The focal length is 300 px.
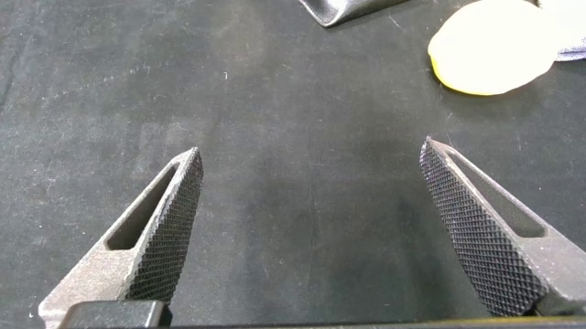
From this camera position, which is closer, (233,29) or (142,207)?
(142,207)

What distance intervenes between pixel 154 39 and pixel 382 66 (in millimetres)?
191

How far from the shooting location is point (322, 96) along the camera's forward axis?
22.6 cm

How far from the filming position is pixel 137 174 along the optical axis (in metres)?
0.201

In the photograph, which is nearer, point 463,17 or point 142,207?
point 142,207

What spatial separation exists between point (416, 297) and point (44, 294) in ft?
0.717

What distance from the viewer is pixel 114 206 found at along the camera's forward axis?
0.632 ft

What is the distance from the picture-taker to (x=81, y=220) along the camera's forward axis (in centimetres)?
18.9

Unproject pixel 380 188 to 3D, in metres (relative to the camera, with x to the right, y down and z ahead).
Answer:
(0.063, 0.017, 0.198)

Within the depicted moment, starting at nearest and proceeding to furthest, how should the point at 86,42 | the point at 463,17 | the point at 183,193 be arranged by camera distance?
the point at 183,193 < the point at 463,17 < the point at 86,42

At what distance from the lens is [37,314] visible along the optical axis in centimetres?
16.8

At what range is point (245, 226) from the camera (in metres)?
0.188

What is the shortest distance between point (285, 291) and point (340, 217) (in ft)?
0.186

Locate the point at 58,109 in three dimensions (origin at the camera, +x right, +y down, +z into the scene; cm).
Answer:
(-17.4, -4.1, 22.3)

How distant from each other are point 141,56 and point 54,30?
0.088m

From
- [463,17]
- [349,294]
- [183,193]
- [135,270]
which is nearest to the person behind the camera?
[135,270]

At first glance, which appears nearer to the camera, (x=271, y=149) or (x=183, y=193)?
(x=183, y=193)

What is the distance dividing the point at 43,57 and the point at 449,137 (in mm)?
328

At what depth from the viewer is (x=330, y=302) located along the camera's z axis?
0.566ft

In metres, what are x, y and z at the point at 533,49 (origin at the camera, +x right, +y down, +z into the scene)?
(0.159, -0.073, 0.189)

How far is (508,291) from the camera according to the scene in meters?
0.074

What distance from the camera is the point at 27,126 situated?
0.216 meters
